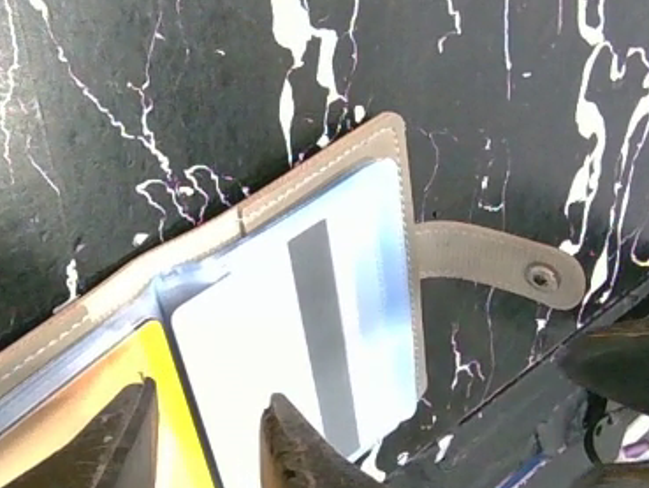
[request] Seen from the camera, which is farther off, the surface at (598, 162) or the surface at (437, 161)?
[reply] the surface at (598, 162)
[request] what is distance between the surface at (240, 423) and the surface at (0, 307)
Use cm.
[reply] about 7.7 centimetres
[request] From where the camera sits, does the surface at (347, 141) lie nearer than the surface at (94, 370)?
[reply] no
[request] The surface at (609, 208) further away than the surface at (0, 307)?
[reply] yes
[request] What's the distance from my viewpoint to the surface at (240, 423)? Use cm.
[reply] about 20.0 centimetres
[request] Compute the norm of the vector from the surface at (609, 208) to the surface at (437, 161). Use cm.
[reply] about 13.6 centimetres
